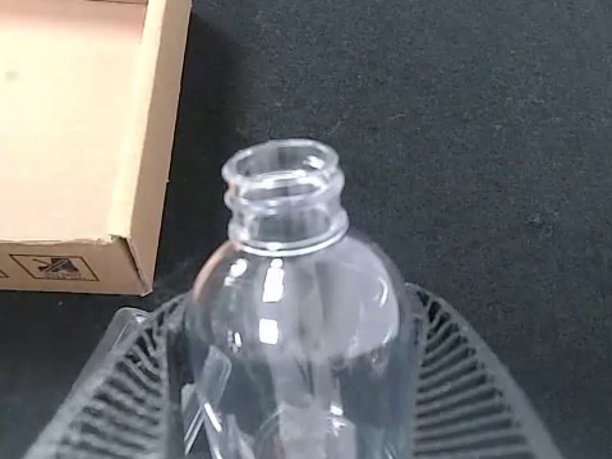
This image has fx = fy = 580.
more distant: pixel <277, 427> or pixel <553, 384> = Pixel <553, 384>
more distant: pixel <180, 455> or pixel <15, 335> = Pixel <15, 335>
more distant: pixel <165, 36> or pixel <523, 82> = Pixel <523, 82>
